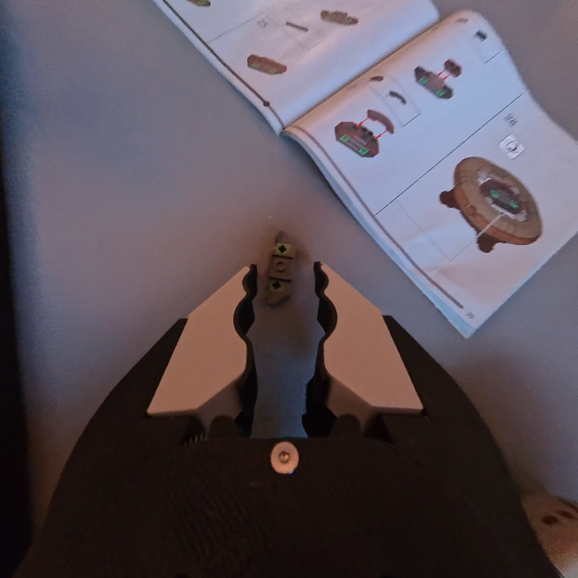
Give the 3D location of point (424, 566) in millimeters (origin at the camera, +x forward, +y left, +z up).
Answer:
(38, -21, -43)

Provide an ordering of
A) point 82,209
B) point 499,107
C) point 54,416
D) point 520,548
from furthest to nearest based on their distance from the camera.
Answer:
1. point 499,107
2. point 82,209
3. point 54,416
4. point 520,548

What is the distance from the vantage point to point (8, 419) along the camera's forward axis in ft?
0.427

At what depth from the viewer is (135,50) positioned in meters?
0.190

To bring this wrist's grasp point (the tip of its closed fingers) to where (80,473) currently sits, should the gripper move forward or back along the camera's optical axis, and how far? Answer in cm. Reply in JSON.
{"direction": "back", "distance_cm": 10.2}

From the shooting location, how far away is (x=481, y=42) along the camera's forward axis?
181 millimetres

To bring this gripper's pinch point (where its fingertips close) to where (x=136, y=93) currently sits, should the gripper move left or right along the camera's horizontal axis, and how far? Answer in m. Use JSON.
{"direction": "left", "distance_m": 0.113}

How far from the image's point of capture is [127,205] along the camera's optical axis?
6.50 inches

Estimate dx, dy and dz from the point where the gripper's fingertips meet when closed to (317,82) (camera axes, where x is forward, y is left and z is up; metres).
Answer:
(0.032, -0.023, 0.144)

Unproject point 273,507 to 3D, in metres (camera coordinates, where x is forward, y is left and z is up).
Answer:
(0.044, 0.003, -0.039)

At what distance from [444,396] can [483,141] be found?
20.7 cm

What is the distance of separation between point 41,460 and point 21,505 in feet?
0.063

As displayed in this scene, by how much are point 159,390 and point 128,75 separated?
0.241m

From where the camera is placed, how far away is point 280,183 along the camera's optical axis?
17.2cm

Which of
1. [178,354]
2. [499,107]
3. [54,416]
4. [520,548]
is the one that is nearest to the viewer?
[520,548]

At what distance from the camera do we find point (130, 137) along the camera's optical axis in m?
0.175

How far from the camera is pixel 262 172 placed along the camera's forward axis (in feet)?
0.570

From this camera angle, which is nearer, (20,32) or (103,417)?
(103,417)

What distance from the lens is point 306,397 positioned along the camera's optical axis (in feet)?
0.476

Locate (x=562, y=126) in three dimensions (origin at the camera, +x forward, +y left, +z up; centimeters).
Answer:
(18.9, -21.3, 12.7)

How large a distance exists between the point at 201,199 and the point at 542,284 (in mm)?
239

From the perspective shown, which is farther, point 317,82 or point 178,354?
point 317,82

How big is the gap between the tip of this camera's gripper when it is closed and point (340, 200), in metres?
0.065

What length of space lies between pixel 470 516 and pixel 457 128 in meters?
0.227

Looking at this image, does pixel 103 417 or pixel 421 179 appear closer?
pixel 103 417

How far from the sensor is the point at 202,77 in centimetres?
18.8

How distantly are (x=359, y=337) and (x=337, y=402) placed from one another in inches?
0.95
